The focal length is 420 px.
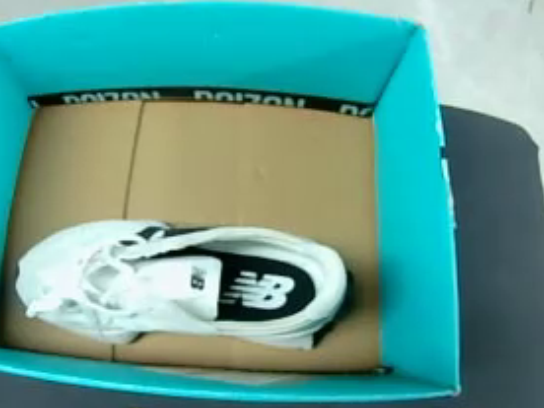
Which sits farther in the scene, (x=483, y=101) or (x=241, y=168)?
(x=483, y=101)

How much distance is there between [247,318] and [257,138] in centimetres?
19.0

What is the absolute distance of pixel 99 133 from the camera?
425 millimetres

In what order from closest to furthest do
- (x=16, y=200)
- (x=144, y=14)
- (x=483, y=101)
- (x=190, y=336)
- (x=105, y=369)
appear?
1. (x=105, y=369)
2. (x=144, y=14)
3. (x=190, y=336)
4. (x=16, y=200)
5. (x=483, y=101)

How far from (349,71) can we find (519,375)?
36.5 cm

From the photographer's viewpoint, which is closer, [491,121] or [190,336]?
[190,336]

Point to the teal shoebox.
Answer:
(178, 371)

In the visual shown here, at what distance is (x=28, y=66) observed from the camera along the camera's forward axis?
14.12 inches

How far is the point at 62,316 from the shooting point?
11.90 inches

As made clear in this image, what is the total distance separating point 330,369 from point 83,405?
0.24 metres

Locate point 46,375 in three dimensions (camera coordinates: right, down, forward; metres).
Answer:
(-0.140, 0.098, 0.212)

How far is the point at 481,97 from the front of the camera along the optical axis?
142.7cm

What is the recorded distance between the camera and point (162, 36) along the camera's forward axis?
0.34m

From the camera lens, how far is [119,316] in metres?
0.29

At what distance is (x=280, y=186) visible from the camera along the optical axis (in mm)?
415

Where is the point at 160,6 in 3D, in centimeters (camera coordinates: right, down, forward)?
(-9.1, -16.2, 30.5)

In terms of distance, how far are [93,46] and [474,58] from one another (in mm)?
1570

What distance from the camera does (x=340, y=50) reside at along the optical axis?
35.1cm
